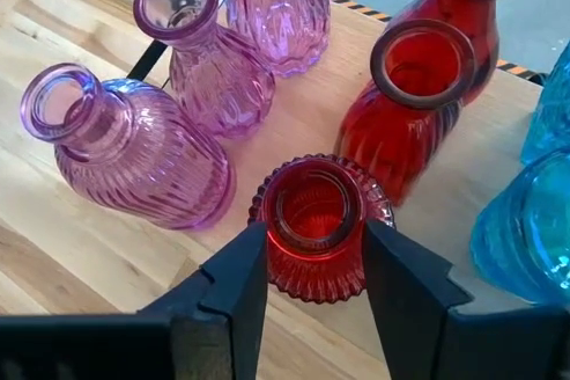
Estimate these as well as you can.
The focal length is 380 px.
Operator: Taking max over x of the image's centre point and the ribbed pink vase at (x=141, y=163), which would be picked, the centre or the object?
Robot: The centre
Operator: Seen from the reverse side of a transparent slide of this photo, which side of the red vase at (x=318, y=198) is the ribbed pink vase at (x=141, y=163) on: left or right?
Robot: Right
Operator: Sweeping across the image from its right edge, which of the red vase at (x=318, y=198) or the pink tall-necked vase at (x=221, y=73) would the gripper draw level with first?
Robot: The red vase
